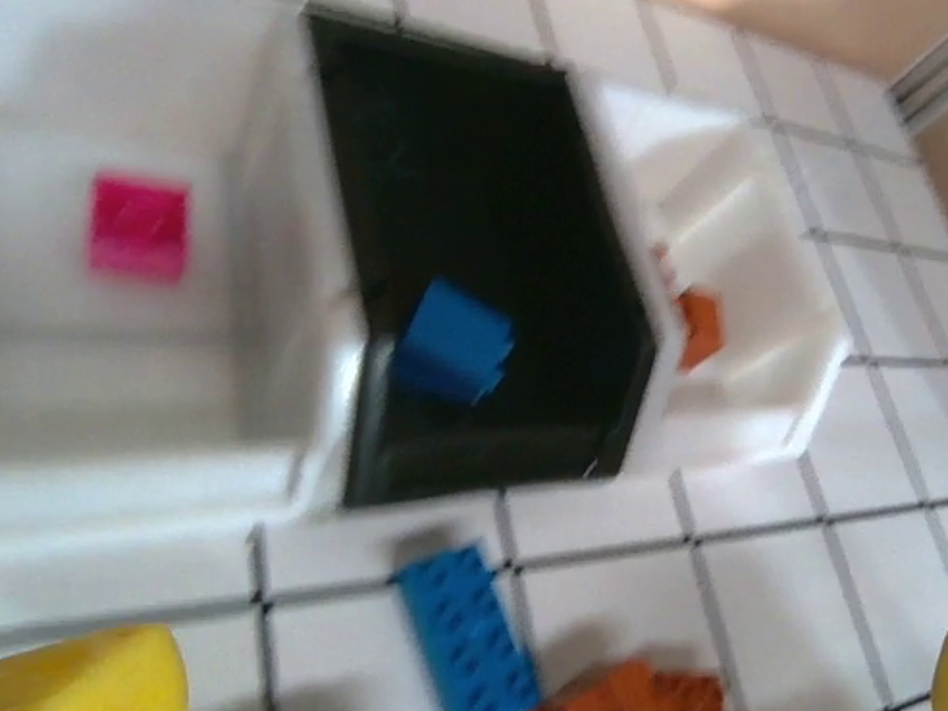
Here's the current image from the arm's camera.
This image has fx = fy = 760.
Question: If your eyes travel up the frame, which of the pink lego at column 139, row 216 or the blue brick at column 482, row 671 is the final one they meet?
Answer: The pink lego

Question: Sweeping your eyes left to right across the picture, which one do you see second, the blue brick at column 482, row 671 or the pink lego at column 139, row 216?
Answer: The blue brick

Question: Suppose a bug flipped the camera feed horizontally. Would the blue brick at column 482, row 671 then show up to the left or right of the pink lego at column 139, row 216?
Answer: Left

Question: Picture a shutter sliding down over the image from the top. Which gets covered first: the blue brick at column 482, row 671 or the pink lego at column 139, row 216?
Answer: The pink lego

